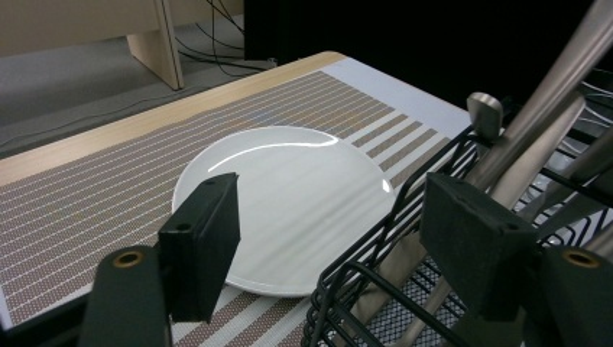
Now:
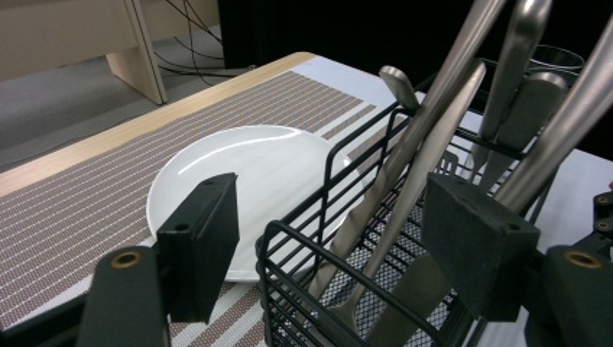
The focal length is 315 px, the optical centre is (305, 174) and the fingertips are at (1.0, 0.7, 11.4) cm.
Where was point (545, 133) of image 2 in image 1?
out of view
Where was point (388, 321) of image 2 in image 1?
out of view
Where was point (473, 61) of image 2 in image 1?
[572, 93]
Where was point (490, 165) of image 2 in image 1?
[568, 207]
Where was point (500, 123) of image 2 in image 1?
[604, 168]
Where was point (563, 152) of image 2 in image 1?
out of view
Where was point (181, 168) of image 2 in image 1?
[211, 165]
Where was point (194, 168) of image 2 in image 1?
[224, 166]
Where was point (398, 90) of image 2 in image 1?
[480, 117]
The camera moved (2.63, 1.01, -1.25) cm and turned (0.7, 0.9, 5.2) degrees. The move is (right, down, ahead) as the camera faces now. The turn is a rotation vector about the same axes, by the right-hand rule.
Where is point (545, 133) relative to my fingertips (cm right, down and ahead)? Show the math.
Same point in image 1: out of view, so can't triangulate
Depth by eye ≈ 12.4 cm
Right of the camera ≈ 9.6 cm
Down from the camera ≈ -1.6 cm
Offset = (right, down, depth) − fingertips = (9.6, -1.6, 12.4) − (1.0, 0.7, 11.4) = (8.6, -2.3, 1.0) cm
Between the fingers? no
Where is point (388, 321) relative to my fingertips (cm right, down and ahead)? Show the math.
Same point in image 1: out of view, so can't triangulate
Depth by eye ≈ 15.3 cm
Right of the camera = (x − centre x) × depth / focal length = (388 − 305) × 15.3 / 315 = 4.0 cm
Down from the camera = (y − centre y) × depth / focal length = (321 − 174) × 15.3 / 315 = 7.1 cm
Offset = (right, down, depth) − fingertips = (4.0, 7.1, 15.3) − (1.0, 0.7, 11.4) = (3.0, 6.4, 3.9) cm
Between the fingers? no
